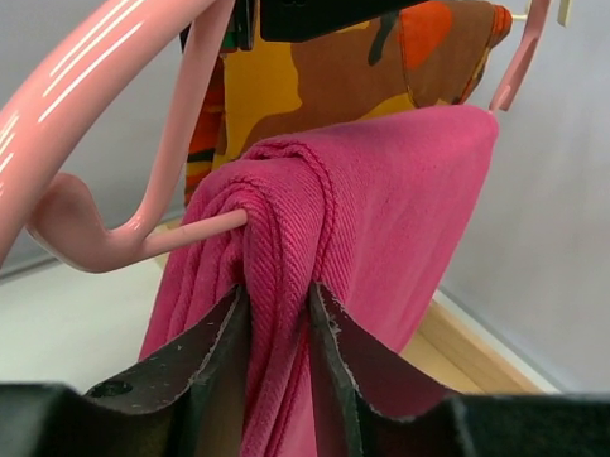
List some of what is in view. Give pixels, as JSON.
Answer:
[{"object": "trousers", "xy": [393, 198]}]

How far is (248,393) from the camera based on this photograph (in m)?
0.141

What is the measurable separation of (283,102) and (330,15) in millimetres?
273

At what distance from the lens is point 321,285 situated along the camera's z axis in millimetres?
140

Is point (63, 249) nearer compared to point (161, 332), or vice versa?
point (63, 249)

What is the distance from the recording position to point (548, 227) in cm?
61.4

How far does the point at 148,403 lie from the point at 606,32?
59.7 cm

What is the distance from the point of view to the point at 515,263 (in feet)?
2.161

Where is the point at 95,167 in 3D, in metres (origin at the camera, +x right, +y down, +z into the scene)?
(-0.279, -0.081, 0.647)

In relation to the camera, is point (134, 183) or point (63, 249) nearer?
point (63, 249)

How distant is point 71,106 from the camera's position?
2.91 inches

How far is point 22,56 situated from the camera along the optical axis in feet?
1.654

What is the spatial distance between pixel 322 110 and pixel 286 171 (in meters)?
0.256

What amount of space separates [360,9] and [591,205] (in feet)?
1.852

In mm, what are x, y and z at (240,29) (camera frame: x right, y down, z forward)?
(-14, -43, 105)

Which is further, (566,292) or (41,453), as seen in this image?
(566,292)

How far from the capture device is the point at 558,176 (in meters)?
0.587

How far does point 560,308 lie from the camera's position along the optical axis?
2.081 feet
